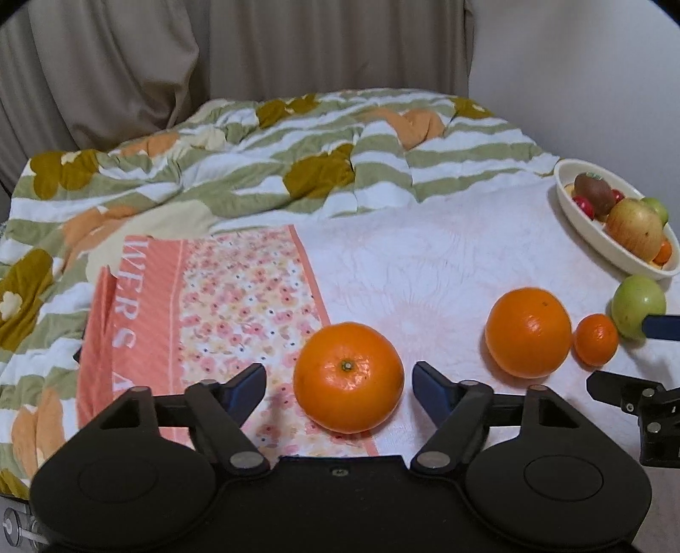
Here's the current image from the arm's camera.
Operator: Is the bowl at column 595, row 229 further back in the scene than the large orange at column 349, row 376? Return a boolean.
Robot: True
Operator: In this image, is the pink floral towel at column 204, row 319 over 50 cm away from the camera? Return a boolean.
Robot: False
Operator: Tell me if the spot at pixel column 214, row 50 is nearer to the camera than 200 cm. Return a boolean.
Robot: True
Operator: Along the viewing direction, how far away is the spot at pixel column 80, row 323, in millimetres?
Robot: 439 mm
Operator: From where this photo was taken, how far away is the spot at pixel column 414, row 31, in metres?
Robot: 0.976 m
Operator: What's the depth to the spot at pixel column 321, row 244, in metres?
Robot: 0.263 m
